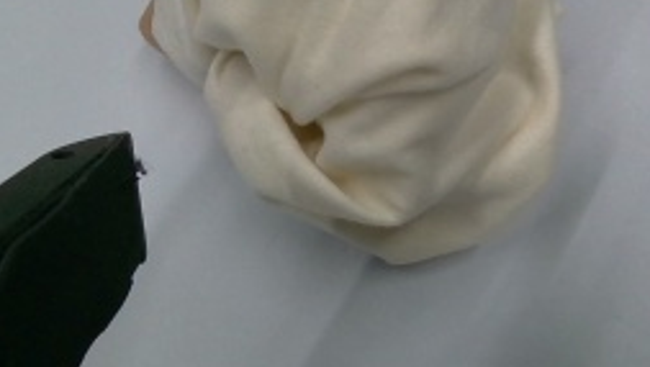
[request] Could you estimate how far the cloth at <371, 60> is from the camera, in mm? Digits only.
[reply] 89
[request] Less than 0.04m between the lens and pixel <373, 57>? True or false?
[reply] False.
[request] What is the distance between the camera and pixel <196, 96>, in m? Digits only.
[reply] 0.166
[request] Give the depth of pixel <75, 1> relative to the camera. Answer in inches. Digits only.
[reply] 7.5
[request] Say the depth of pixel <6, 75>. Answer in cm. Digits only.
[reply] 18.8
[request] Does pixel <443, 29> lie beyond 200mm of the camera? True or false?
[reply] False.
